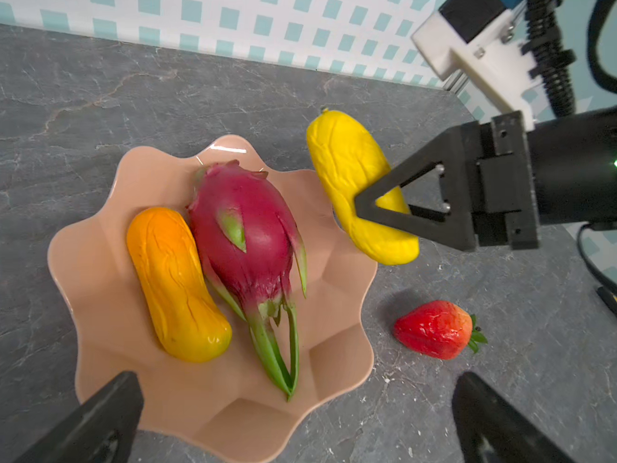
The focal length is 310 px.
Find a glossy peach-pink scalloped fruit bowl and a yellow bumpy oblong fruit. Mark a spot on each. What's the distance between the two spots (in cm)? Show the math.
Glossy peach-pink scalloped fruit bowl: at (216, 402), depth ≈ 22.1 cm
Yellow bumpy oblong fruit: at (350, 160), depth ≈ 22.2 cm
Difference across the image ≈ 18.5 cm
Depth difference = 22.2 - 22.1 = 0.1 cm
Straight-line distance = sqrt(difference across the image^2 + depth difference^2) = sqrt(18.5^2 + 0.1^2) = 18.5 cm
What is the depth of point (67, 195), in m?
0.299
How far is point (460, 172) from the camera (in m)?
0.179
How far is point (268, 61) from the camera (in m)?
0.607
